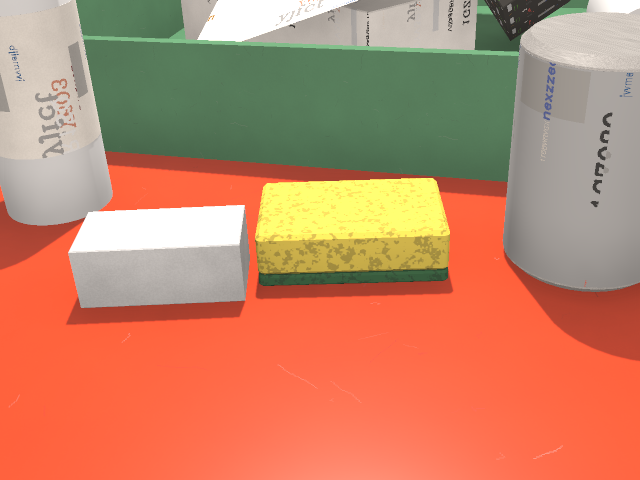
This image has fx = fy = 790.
Estimate the camera's range to the point at <565, 210>. I need it in millimetres.
roughly 342 mm
How far does the sponge near <352, 232> lie from the point of view of this shot (millimetres)?
roughly 363 mm
Which is more close to camera, the point at <66, 79> or the block near <161, 256>?
the block near <161, 256>
I'd like to know the distance between the sponge near <352, 232> and the block near <161, 256>. I need it in millimetres.
roughly 87 mm
From where the camera is, is the point at <402, 78> the more distant one compared to the point at <419, 15>?
no
